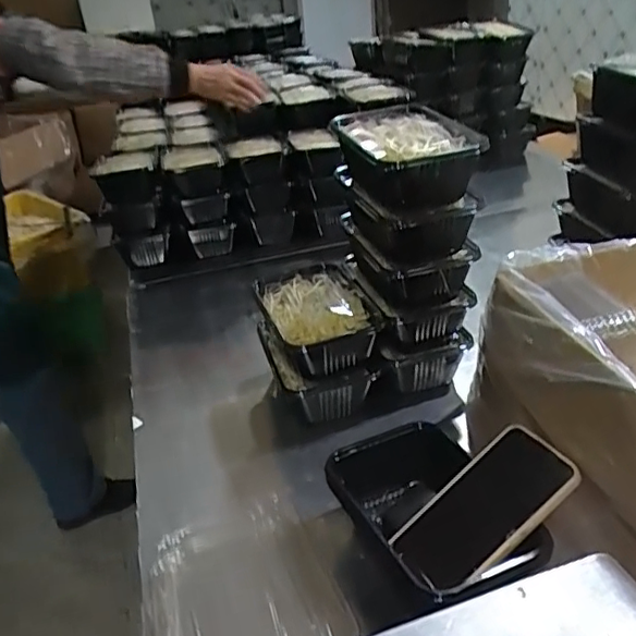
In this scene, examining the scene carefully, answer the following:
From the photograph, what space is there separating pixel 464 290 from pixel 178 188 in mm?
609

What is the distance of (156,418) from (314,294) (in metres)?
0.256

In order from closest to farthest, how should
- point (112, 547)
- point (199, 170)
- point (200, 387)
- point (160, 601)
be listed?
point (160, 601) → point (200, 387) → point (199, 170) → point (112, 547)

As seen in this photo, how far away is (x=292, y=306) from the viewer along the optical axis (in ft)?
2.368

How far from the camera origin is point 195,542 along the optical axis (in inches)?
23.15

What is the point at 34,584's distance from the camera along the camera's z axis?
163.9 centimetres

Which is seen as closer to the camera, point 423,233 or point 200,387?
point 423,233

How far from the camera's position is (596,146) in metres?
0.840

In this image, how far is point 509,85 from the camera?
4.617ft

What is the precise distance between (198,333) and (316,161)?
1.196ft

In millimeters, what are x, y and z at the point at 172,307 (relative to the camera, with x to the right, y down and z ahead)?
(-270, -19, 1137)

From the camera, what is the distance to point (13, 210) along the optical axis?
8.314ft

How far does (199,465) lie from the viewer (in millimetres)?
693

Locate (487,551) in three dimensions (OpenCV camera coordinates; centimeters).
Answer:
(13.3, 18.4, 48.1)

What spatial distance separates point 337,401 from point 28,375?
1162 mm

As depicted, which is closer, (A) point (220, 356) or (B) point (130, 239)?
(A) point (220, 356)

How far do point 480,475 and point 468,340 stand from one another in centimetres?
24.0

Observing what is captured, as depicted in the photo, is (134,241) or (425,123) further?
(134,241)

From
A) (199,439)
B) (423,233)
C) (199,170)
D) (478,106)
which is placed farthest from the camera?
(478,106)

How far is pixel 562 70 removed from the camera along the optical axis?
8.242 feet

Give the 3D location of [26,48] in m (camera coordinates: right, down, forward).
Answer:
(-0.559, -0.517, 1.174)

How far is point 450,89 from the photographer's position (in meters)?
1.353

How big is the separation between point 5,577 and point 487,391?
1.559m
